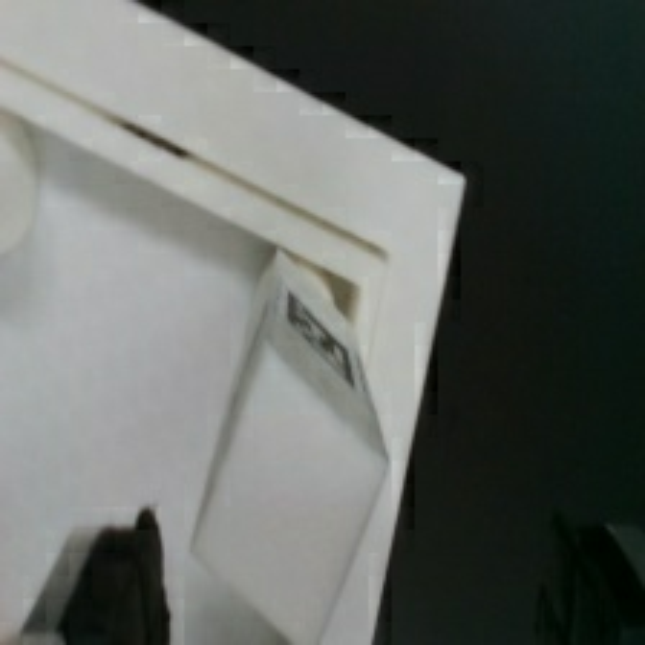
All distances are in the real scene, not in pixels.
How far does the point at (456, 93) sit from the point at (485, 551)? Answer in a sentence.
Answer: Measured in 3D, the distance from the point at (485, 551) to the point at (456, 93) is 0.114 meters.
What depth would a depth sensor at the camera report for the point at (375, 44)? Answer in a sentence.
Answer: The distance from the camera to the point at (375, 44) is 0.173 meters.
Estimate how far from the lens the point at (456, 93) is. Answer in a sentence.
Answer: The camera sees the point at (456, 93) at a depth of 0.177 meters.
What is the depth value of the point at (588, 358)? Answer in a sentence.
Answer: The range from the camera to the point at (588, 358) is 0.196 meters.
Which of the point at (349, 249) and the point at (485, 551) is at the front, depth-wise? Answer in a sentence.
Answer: In the comparison between the point at (349, 249) and the point at (485, 551), the closer to the camera is the point at (349, 249).
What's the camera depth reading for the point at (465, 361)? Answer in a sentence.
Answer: From where the picture was taken, the point at (465, 361) is about 0.193 meters away.
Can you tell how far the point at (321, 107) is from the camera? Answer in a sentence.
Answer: The camera is separated from the point at (321, 107) by 0.148 meters.
